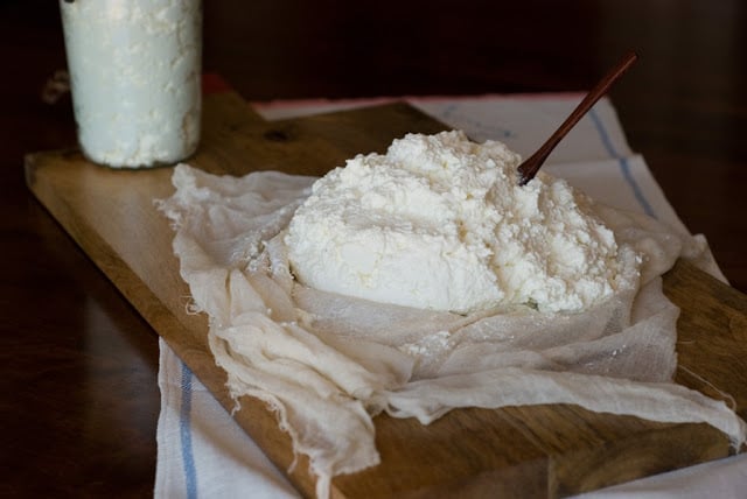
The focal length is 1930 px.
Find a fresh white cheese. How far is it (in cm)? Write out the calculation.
Pixel: (453, 232)
Edges: (295, 215), (639, 260)
Apparent span = √((639 - 295)² + (260 - 215)²) = 347 px
Real span ≈ 18.9 cm
Distance from the camera = focal length · real span / apparent span = 1930 · 18.9 / 347 = 105.1 cm
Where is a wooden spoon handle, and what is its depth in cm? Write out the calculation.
Pixel: (573, 119)
Edges: (518, 183), (634, 53)
Apparent span = √((634 - 518)² + (183 - 53)²) = 174 px
Real span ≈ 9.8 cm
Distance from the camera = focal length · real span / apparent span = 1930 · 9.8 / 174 = 108.7 cm
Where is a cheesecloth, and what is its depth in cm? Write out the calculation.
Pixel: (407, 342)
Edges: (193, 295), (744, 426)
Apparent span = √((744 - 193)² + (426 - 295)²) = 566 px
Real span ≈ 29.9 cm
Distance from the camera = focal length · real span / apparent span = 1930 · 29.9 / 566 = 102.0 cm
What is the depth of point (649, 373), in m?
1.016
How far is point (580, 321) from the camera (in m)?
1.043
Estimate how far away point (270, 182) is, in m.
1.266
